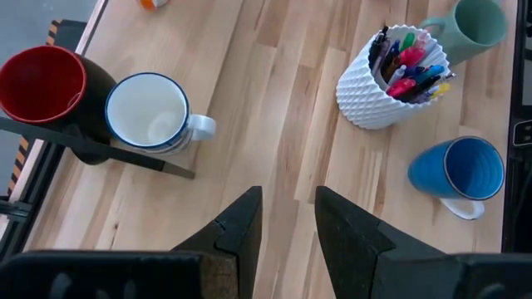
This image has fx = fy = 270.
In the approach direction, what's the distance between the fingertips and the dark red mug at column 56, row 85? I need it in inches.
9.1in from the fingertips.
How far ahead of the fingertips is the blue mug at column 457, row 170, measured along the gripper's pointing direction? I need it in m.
0.290m along the approach axis.
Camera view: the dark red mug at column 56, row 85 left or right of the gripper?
For the dark red mug at column 56, row 85, it's left.
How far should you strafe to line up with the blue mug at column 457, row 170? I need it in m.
It comes to 0.288m to the right.
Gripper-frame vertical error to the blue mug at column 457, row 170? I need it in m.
The gripper's vertical error to the blue mug at column 457, row 170, expressed in its own frame, is 0.116m down.
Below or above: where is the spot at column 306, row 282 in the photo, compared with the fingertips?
In the photo, the spot at column 306, row 282 is below the fingertips.
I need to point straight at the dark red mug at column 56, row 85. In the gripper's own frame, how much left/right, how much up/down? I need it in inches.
The gripper should go 10.5in to the left and 0.8in up.
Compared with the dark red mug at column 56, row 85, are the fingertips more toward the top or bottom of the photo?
The fingertips are nearer the bottom of the photo than the dark red mug at column 56, row 85.
